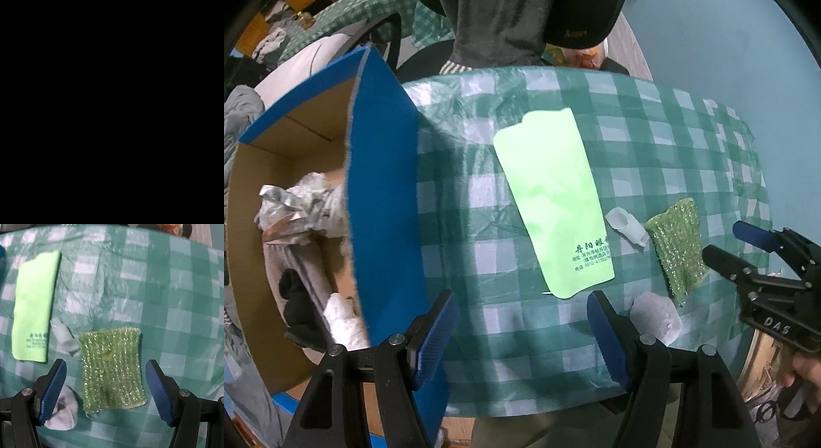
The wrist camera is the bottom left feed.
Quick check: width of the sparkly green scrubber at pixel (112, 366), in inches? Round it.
Probably around 3 in.
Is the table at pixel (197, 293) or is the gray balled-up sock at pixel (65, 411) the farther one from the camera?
It's the table.
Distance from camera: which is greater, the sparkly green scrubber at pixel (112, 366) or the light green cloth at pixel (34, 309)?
My answer is the light green cloth.
